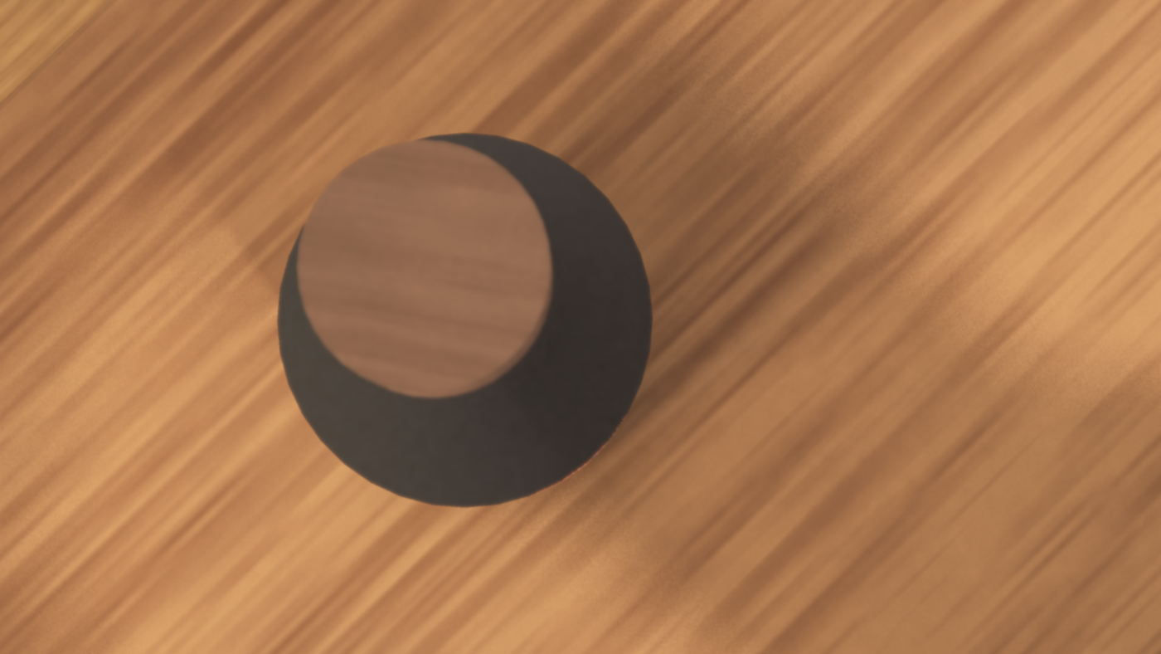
Q: From this vantage point, how far off is the bottle at (x=463, y=319)?
A. 48.0 centimetres
B. 26.6 centimetres
A: B
Q: Length of the straight line joining the surface at (x=745, y=336) and the bottle at (x=463, y=319)?
A. 23.7 centimetres
B. 43.3 centimetres
A: A
Q: depth of the surface at (x=561, y=433)
A. 34.2 centimetres
B. 67.7 centimetres
A: A
Q: What's the depth of the surface at (x=573, y=234) in this frame?
A. 68.8 centimetres
B. 33.3 centimetres
A: B
